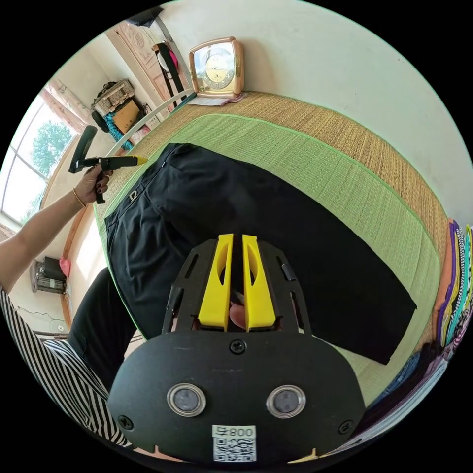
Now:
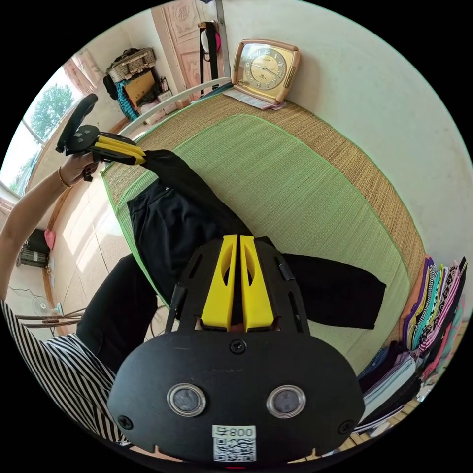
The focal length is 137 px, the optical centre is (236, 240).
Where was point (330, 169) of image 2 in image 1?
[298, 137]
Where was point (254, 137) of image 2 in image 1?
[211, 131]
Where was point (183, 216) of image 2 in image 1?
[140, 222]
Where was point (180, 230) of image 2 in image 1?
[137, 237]
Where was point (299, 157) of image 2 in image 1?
[258, 134]
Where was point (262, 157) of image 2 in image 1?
[216, 146]
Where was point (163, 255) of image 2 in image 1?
[125, 263]
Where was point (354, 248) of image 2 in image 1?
[352, 222]
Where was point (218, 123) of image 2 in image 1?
[180, 130]
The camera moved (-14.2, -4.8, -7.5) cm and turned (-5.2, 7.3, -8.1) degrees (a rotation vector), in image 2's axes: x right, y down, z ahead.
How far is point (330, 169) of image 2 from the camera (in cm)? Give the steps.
Same point in image 1: (298, 137)
Lens distortion: too large to triangulate
Depth ≈ 36.2 cm
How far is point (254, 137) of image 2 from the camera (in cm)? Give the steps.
Same point in image 1: (211, 131)
Lens distortion: too large to triangulate
Depth ≈ 40.7 cm
